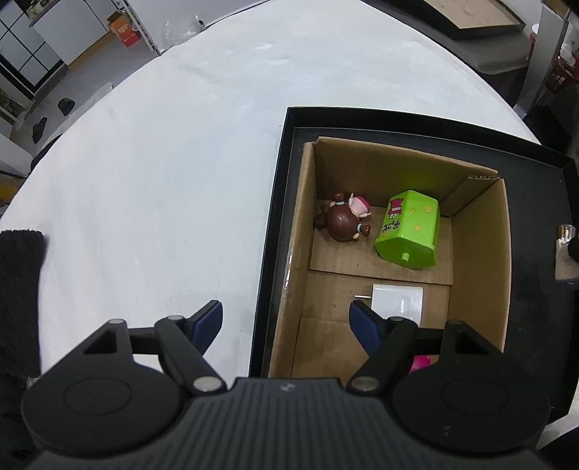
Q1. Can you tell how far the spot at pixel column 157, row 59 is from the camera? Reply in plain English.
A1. The spot at pixel column 157, row 59 sits about 0.389m away.

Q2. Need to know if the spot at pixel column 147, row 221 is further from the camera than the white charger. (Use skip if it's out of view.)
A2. Yep.

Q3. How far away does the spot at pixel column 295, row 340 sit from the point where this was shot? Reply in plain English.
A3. Its depth is about 0.203m.

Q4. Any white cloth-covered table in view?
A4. Yep.

